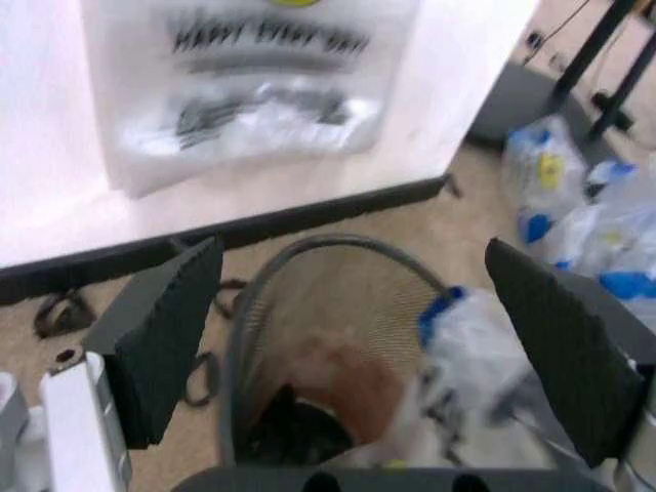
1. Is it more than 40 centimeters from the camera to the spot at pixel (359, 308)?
no
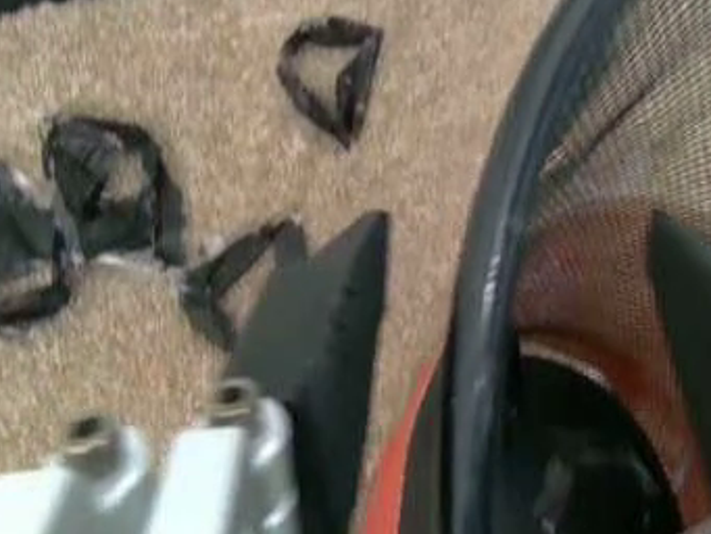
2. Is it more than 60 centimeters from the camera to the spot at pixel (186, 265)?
no
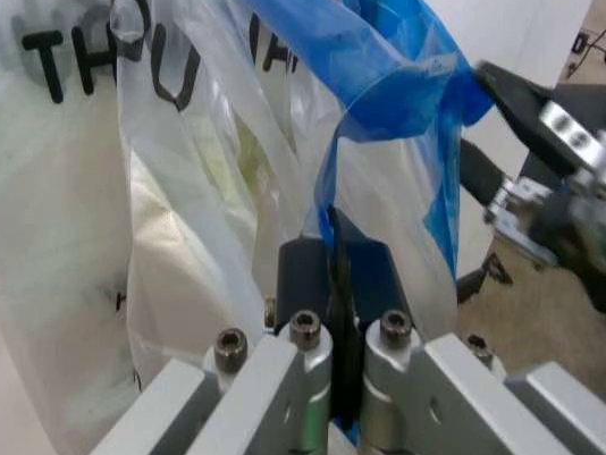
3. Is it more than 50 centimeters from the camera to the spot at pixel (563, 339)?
yes
